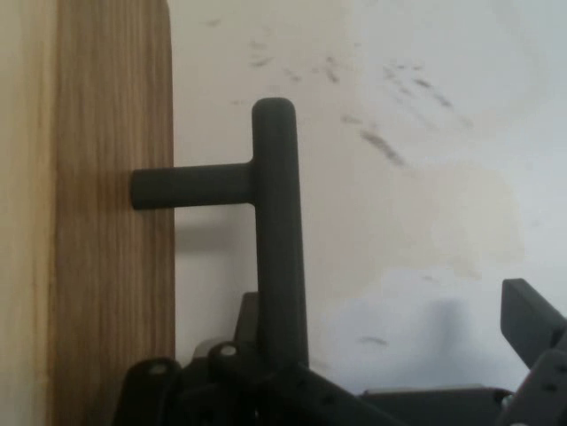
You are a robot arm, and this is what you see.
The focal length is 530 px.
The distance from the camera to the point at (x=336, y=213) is 241 mm.
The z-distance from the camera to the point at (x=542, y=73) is 245 mm.
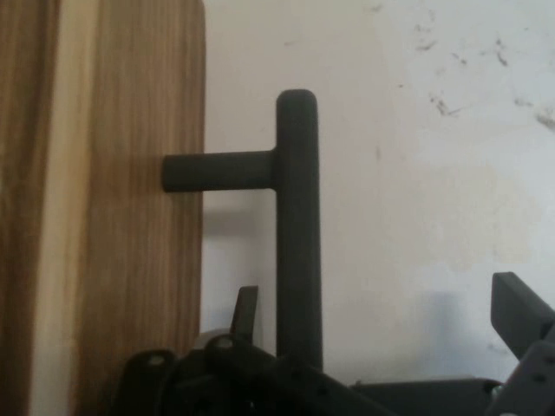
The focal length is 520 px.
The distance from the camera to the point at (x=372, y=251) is 237 mm.
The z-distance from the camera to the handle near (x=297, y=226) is 176 mm.
